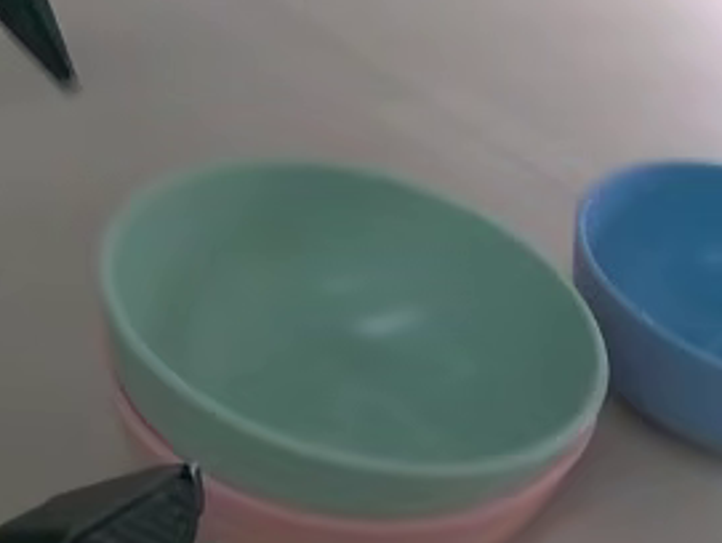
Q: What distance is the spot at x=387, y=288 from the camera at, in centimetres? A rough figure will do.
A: 33
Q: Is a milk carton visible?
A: no
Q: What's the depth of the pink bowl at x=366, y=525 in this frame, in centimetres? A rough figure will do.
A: 24
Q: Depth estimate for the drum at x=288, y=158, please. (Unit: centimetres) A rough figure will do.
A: not in the image
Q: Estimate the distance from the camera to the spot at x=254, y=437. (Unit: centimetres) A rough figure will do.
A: 23
